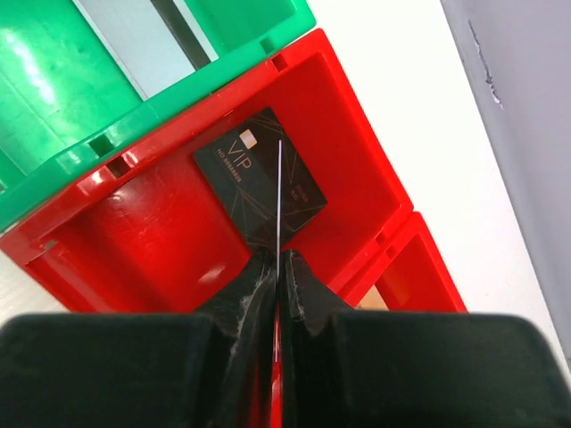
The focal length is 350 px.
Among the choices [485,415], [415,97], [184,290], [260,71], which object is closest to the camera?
[485,415]

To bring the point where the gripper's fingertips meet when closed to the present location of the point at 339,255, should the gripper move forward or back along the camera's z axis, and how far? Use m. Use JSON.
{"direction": "forward", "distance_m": 0.057}

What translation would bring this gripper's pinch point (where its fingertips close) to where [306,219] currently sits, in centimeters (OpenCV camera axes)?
(2.0, -1.2, 10.9)

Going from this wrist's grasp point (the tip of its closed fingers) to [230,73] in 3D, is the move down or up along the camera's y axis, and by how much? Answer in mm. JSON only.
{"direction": "up", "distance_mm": 81}

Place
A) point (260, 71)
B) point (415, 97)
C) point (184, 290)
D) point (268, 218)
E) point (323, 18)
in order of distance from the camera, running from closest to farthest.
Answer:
1. point (260, 71)
2. point (184, 290)
3. point (268, 218)
4. point (323, 18)
5. point (415, 97)

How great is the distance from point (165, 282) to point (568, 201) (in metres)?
0.45

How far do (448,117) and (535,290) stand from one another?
0.27 metres

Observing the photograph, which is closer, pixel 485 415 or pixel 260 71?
pixel 485 415

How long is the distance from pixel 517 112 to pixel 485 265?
0.576 feet

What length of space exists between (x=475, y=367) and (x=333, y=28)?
0.30 meters

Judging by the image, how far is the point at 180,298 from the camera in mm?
217

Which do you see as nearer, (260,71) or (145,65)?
(260,71)

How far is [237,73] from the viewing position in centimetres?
15.8

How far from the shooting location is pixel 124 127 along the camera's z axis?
0.14 metres

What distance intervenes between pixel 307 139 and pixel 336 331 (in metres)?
0.21

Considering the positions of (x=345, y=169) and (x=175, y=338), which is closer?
(x=175, y=338)

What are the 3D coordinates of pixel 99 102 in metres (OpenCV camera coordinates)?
(-0.103, -0.061, 0.194)

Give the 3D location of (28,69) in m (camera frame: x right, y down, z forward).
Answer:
(-0.131, -0.073, 0.178)

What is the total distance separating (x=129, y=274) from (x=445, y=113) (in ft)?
1.07

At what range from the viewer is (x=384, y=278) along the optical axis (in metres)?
0.28

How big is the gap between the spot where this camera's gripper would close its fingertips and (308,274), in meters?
0.04

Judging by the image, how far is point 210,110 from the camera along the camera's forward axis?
0.15m

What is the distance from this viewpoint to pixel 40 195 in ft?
0.44

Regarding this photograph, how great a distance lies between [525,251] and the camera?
0.44m

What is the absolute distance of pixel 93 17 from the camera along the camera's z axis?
19.1cm

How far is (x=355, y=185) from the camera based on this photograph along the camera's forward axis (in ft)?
0.74

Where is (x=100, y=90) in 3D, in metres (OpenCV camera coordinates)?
(-0.102, -0.068, 0.194)
